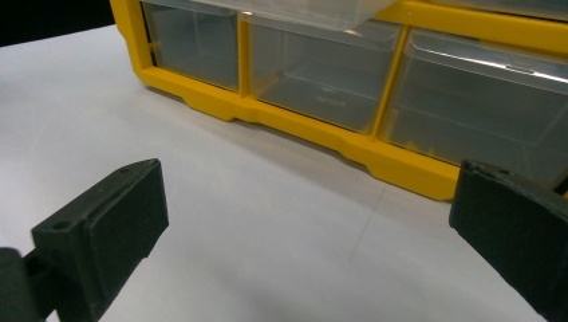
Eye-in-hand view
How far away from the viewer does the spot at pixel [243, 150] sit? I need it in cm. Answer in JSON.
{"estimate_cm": 24.7}
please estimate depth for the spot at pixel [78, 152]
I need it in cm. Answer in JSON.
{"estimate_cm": 23.1}
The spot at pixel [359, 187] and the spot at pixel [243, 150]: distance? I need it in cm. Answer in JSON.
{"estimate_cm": 10.0}
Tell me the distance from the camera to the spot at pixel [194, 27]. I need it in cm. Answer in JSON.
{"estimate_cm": 25.6}
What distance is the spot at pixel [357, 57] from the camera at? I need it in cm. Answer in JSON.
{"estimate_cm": 19.8}
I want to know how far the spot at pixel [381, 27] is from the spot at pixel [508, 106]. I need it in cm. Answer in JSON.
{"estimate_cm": 8.8}
